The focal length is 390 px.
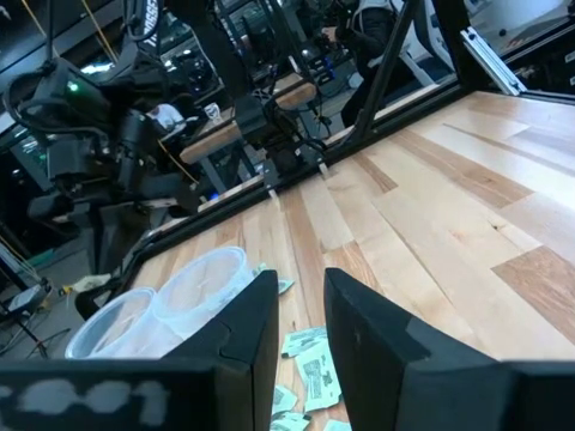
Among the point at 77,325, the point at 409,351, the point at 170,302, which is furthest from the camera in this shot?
the point at 77,325

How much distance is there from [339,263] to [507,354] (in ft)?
0.677

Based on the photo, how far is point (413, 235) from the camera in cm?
42.6

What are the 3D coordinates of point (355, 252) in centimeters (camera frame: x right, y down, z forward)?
(7.8, 4.2, 45.3)

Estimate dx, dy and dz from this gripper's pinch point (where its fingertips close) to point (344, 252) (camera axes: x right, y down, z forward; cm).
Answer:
(6.2, 2.3, 35.3)

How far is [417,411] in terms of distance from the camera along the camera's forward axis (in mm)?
56

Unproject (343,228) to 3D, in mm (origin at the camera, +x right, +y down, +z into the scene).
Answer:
(72, 17, 515)

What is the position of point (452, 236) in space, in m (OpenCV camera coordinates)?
(0.163, 0.021, 0.392)

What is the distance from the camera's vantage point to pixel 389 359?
2.51 inches

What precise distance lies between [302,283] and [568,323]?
0.819 feet

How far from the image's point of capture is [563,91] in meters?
0.731

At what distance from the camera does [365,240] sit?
465 mm

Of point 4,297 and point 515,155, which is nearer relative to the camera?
point 515,155

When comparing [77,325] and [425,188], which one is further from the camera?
[77,325]

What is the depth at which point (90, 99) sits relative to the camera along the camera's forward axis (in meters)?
0.397

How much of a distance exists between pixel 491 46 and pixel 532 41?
138mm

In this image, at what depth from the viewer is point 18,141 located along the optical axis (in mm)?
3837

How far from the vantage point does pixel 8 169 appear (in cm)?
387.1

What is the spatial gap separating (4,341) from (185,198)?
155.80 inches

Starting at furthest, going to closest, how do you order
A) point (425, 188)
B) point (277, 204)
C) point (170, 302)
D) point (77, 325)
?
point (77, 325) → point (277, 204) → point (425, 188) → point (170, 302)

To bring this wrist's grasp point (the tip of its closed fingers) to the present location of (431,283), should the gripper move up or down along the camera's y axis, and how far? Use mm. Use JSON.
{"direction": "down", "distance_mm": 40}

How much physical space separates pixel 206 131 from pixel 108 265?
189.5 cm

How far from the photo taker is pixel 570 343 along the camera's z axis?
0.822ft

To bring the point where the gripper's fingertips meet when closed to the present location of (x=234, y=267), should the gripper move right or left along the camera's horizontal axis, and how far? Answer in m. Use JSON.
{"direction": "left", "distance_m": 0.061}

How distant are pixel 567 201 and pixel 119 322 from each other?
0.465 m

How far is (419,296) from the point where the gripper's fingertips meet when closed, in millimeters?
263
